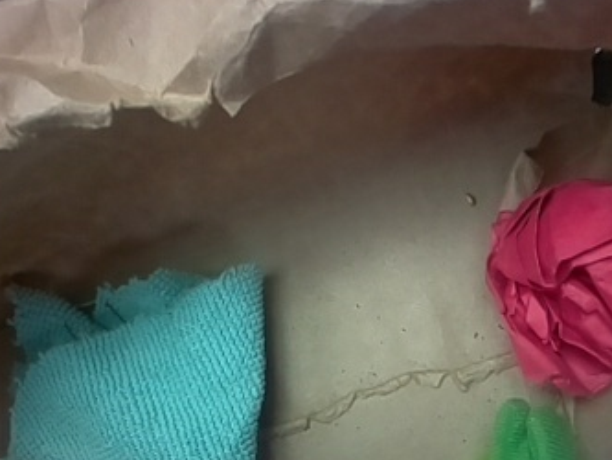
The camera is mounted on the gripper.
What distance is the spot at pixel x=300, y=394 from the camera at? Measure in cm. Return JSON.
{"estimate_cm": 19.9}
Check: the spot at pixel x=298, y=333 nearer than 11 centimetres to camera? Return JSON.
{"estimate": false}
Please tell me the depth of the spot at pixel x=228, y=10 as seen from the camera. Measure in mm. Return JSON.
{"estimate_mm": 102}
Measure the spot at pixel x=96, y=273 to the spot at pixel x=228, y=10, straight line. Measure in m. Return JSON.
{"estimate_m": 0.135}
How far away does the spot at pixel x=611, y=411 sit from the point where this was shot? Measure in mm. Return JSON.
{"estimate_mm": 177}
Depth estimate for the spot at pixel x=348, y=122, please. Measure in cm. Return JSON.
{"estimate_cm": 19.7}
